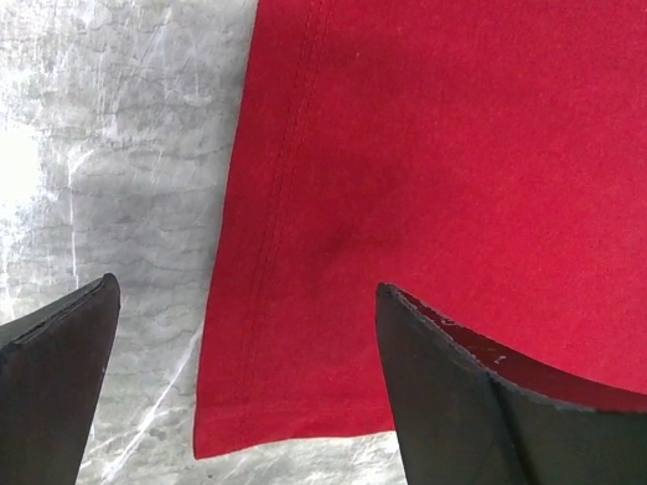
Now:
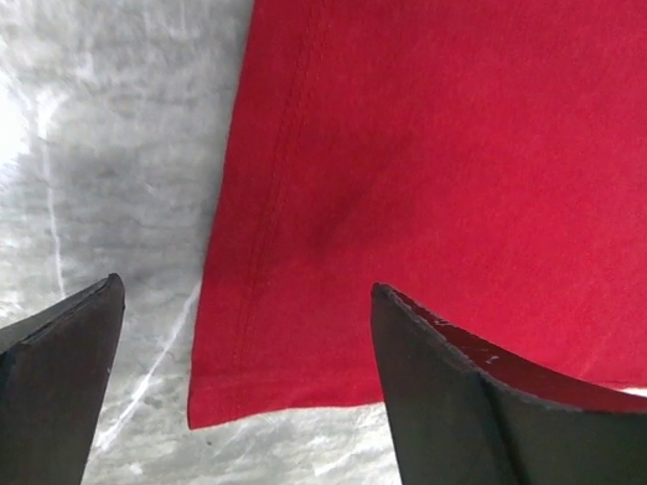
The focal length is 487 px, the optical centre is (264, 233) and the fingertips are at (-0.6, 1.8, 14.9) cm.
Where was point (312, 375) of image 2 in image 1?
[313, 405]
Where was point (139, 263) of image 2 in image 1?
[150, 301]
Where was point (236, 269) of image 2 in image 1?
[236, 305]
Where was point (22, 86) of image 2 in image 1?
[55, 143]
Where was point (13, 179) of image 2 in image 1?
[40, 223]
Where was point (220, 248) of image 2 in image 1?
[221, 284]
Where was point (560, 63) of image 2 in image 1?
[529, 112]
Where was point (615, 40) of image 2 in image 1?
[578, 91]
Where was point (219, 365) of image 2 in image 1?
[222, 396]
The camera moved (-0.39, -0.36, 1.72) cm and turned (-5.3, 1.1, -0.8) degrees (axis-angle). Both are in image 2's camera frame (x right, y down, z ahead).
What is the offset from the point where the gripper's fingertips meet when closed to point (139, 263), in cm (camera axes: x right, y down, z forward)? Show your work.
Match in image 1: (150, 301)
Lens distortion: small
With the camera's turn undone = (150, 301) rotated by (5.3, -1.1, 0.8) degrees = (140, 254)
Parallax in y = 254 - 263 = -9 px, too small to triangulate
Depth ≈ 17.1 cm
Right of the camera = (x - centre x) * depth / focal length = (139 - 264) * 17.1 / 487 = -4.4 cm
Down from the camera = (y - centre y) * depth / focal length = (263 - 233) * 17.1 / 487 = 1.1 cm
From the fingertips = (right, down, depth) - fingertips = (-4.4, 1.1, 17.1) - (-0.6, 1.8, 14.9) = (-3.8, -0.7, 2.2) cm
Between the fingers? no
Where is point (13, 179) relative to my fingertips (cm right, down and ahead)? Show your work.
Match in image 1: (40, 223)
Lens distortion: small, but the parallax is too slight for a reliable depth
Depth ≈ 14.7 cm
Right of the camera = (x - centre x) * depth / focal length = (13 - 264) * 14.7 / 487 = -7.6 cm
Down from the camera = (y - centre y) * depth / focal length = (179 - 233) * 14.7 / 487 = -1.6 cm
From the fingertips = (right, down, depth) - fingertips = (-7.6, -1.6, 14.7) - (-0.6, 1.8, 14.9) = (-7.0, -3.4, -0.2) cm
Between the fingers? no
